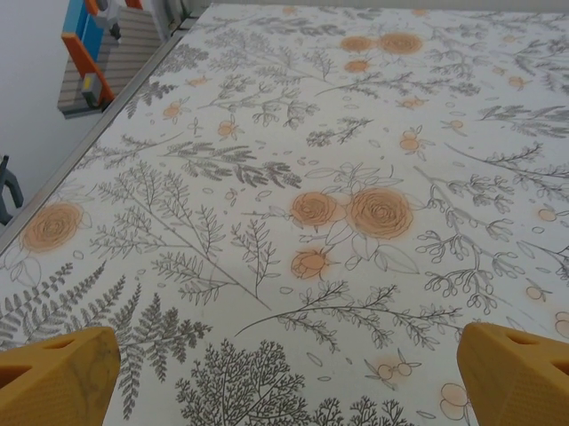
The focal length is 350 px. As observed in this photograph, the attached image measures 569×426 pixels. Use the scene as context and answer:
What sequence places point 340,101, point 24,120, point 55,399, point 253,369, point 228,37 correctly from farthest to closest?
point 228,37 → point 24,120 → point 340,101 → point 253,369 → point 55,399

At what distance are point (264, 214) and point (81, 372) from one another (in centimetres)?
15.2

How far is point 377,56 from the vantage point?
322mm

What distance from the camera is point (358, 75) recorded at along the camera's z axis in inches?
12.04

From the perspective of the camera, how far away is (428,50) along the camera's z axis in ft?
1.052

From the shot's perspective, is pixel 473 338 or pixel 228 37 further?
pixel 228 37

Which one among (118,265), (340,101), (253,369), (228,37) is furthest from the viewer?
(228,37)

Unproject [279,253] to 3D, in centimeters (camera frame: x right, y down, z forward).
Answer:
(-0.1, 2.4, 20.7)

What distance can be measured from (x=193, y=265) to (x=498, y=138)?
0.740 ft

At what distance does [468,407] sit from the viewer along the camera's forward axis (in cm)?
15.1

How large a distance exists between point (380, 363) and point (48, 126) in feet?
1.157

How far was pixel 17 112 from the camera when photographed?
0.301 m

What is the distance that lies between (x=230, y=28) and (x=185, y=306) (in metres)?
0.316

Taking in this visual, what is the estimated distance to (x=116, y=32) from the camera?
0.394m

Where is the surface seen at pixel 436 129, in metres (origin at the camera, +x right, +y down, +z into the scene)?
(0.115, -0.062, 0.257)

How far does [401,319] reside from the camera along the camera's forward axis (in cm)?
17.7

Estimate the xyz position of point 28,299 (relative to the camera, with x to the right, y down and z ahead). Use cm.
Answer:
(-14.9, 5.1, 20.4)

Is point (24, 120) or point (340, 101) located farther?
point (24, 120)

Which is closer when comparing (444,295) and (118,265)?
(444,295)

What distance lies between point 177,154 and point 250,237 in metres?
0.099

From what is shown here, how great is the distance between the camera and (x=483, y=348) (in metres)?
0.084

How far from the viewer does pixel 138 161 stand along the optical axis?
10.50 inches
